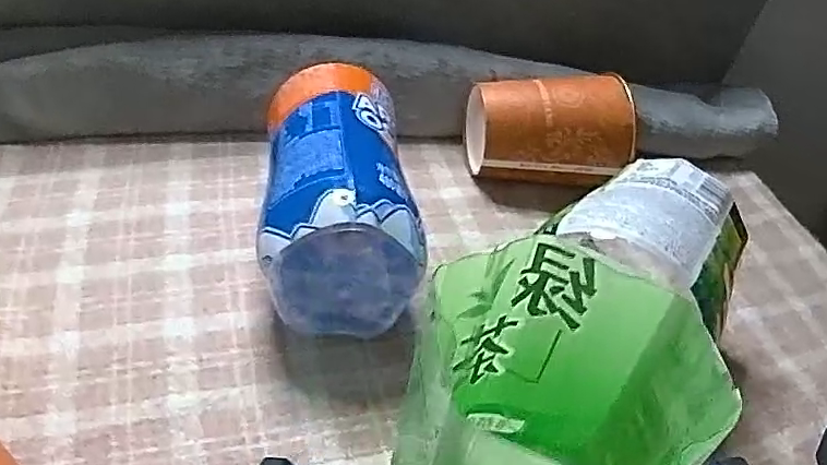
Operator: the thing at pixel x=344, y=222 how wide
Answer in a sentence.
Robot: The breadth of the thing at pixel x=344, y=222 is about 0.056m.
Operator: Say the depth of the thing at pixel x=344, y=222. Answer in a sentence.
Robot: Seen from the camera, the thing at pixel x=344, y=222 lies at a depth of 0.221m.
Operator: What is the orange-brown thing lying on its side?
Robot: A paper cup
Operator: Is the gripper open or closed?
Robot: The gripper looks open, with only its dark tips showing at the bottom edge.
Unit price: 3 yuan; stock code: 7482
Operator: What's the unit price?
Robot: The unit price is 3 yuan.
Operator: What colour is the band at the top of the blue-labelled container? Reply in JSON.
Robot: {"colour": "orange"}
